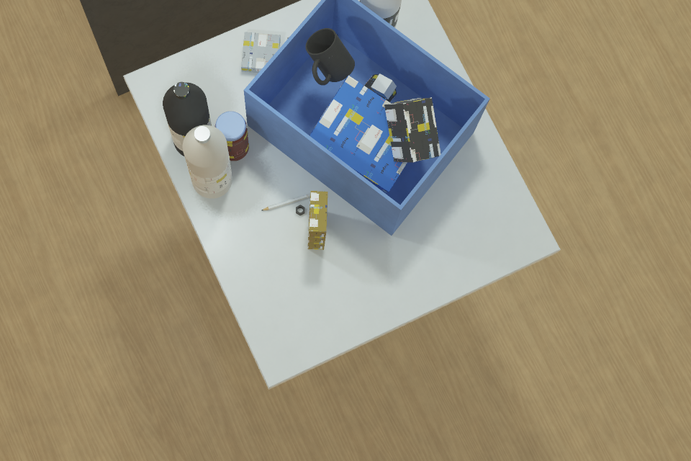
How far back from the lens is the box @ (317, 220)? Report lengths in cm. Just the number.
239
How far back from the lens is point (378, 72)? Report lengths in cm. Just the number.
264
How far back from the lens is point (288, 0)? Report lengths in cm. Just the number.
349
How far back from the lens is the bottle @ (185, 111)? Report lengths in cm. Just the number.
233
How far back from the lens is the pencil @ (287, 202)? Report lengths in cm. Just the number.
256
